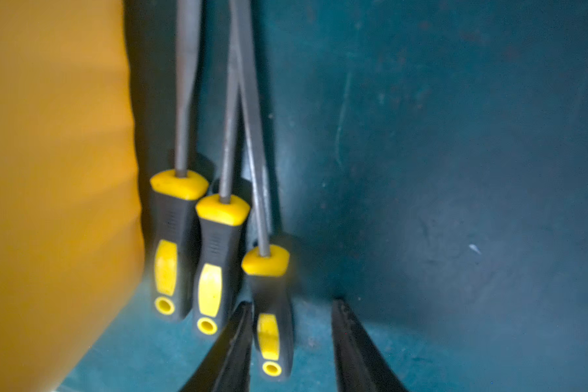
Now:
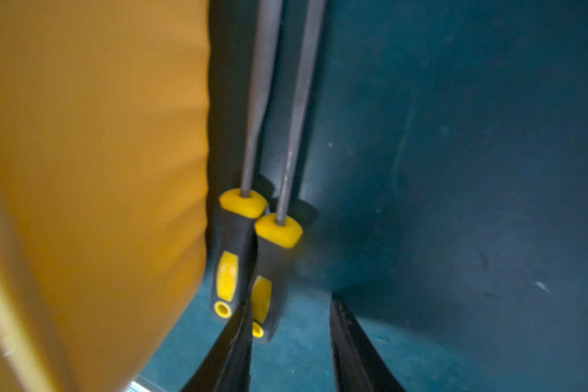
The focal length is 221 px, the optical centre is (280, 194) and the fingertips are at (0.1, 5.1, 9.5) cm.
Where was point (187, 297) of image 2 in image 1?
[124, 296]
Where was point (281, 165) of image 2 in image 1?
[220, 137]
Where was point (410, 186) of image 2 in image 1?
[353, 158]
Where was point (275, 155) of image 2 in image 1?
[213, 130]
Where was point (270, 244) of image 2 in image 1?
[215, 224]
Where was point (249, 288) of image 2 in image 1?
[195, 279]
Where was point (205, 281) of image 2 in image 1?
[146, 278]
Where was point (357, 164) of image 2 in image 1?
[300, 136]
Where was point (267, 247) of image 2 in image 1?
[212, 228]
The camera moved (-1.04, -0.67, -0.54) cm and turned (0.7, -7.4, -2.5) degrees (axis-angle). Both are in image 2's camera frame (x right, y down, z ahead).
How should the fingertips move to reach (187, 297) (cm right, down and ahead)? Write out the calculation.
In image 1: (124, 296)
Lens distortion: small
Corrected for the turn = (124, 296) rotated by (-0.7, 7.4, 2.5) degrees = (159, 285)
Parallax in x = 159 − 187 = -28 px
Pixels from centre = 159 − 280 = -121 px
Depth = (focal length × move right − pixels from centre × move ahead) / parallax = (221 × (-1.04) − (-121) × (-0.54)) / (-28) = (-229.84 − 65.34) / (-28) = -295.18 / (-28) = 10.5 cm
Right of the camera ≈ -4.4 cm
Down from the camera ≈ 4.6 cm
Offset = (right, down, depth) − fingertips = (-4.4, 4.6, 10.5) − (0.1, 5.1, 9.5) = (-4.5, -0.5, 1.0) cm
Would closing now pinch that exact spot? maybe
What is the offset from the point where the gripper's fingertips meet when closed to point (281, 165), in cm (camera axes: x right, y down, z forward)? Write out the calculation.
In image 1: (220, 137)
Lens distortion: small
Corrected for the turn = (220, 137) rotated by (-0.7, 7.4, 2.5) degrees = (252, 139)
Parallax in x = 252 − 281 = -29 px
Pixels from centre = 252 − 280 = -28 px
Depth = (focal length × move right − pixels from centre × move ahead) / parallax = (221 × (-1.04) − (-28) × (-0.54)) / (-29) = (-229.84 − 15.12) / (-29) = -244.96 / (-29) = 8.4 cm
Right of the camera = (x − centre x) × depth / focal length = (281 − 280) × 8.4 / 221 = 0.0 cm
Down from the camera = (y − centre y) × depth / focal length = (165 − 194) × 8.4 / 221 = -1.1 cm
Offset = (right, down, depth) − fingertips = (0.0, -1.1, 8.4) − (0.1, 5.1, 9.5) = (-0.1, -6.2, -1.1) cm
Would closing now pinch that exact spot? no
